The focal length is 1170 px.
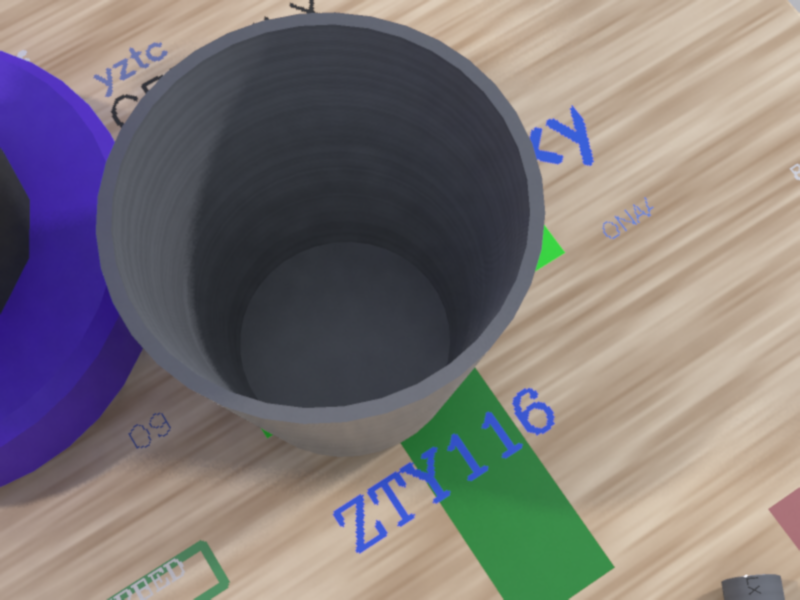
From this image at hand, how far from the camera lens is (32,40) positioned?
351 millimetres

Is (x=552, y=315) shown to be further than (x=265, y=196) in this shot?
Yes

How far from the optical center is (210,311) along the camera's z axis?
290 mm

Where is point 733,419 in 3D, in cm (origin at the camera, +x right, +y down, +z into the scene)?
(8.8, 3.1, 30.9)

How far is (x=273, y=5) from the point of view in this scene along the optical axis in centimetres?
35.4

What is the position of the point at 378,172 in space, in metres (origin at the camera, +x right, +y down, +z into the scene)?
(-0.005, -0.032, 0.291)

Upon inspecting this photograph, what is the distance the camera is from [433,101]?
257 mm

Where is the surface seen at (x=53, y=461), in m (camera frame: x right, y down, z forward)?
(-0.091, 0.042, 0.307)

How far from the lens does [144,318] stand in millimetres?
228

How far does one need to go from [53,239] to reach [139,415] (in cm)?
5.3

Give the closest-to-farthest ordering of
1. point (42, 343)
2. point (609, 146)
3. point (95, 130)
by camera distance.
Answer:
point (42, 343) → point (95, 130) → point (609, 146)

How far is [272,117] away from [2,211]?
0.066 metres

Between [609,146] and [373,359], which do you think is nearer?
[373,359]

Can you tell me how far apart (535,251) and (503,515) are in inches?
3.85

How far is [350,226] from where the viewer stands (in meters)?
0.316

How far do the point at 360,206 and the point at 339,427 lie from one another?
0.307 ft

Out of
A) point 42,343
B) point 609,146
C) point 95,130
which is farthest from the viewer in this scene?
point 609,146

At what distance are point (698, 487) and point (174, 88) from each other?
0.166 m

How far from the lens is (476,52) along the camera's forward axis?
348mm

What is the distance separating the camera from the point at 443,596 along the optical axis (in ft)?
0.967

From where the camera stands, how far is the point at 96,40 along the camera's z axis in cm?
35.1

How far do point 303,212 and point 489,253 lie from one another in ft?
0.203
